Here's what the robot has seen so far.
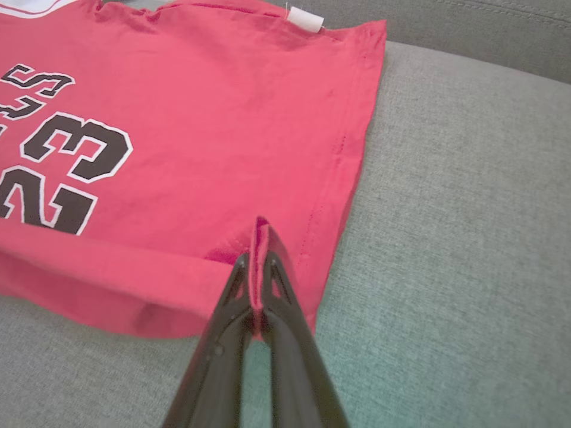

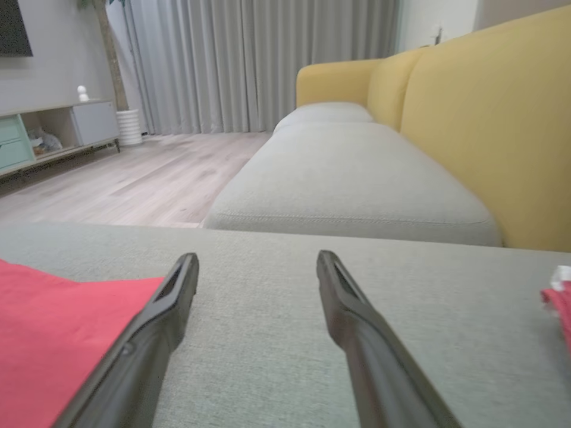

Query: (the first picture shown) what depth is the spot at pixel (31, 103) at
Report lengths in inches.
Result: 7.9 inches
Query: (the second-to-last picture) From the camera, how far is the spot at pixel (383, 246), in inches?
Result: 6.1 inches
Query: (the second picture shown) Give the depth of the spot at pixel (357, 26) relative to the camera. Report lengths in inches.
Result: 124.5 inches
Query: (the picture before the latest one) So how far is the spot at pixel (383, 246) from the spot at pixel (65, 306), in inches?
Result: 6.7 inches
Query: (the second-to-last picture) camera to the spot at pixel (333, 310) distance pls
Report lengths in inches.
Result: 5.6 inches
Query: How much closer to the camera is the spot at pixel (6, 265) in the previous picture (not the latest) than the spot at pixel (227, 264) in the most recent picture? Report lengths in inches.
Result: 6.7 inches
